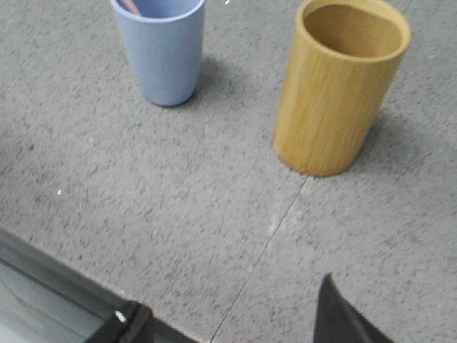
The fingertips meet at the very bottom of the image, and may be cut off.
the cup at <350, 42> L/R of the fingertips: right
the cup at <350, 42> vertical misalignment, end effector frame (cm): up 6.3
